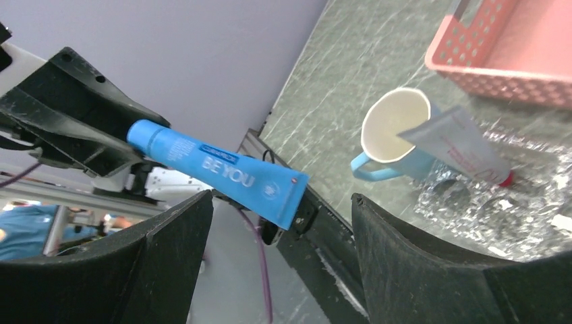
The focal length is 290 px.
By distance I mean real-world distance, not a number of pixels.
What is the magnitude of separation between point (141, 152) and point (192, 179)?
326 millimetres

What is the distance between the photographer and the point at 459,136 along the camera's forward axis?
22.4cm

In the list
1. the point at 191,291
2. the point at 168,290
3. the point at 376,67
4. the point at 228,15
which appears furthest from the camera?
the point at 228,15

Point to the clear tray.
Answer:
(472, 202)

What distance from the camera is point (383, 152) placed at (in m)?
0.322

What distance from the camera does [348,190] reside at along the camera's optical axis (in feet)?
1.557

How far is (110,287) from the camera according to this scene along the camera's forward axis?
2.63 inches

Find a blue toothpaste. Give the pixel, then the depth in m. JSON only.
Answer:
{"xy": [222, 170], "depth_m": 0.222}

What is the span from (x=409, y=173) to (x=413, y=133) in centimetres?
9.7

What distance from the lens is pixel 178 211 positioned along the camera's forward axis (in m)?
0.112

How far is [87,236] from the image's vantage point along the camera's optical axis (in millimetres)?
886

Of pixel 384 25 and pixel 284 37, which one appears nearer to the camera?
pixel 384 25

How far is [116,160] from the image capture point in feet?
0.874

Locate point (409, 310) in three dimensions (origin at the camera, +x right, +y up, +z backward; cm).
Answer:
(3.0, -3.8, -7.4)

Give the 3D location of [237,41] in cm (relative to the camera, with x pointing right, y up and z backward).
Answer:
(-13.3, 29.3, -71.8)

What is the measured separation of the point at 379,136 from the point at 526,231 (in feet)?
0.550

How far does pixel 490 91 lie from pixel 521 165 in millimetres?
86

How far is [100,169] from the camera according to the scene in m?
0.275

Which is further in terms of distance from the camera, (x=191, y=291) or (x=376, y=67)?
(x=376, y=67)

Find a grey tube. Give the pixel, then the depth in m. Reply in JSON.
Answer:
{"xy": [458, 144], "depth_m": 0.231}
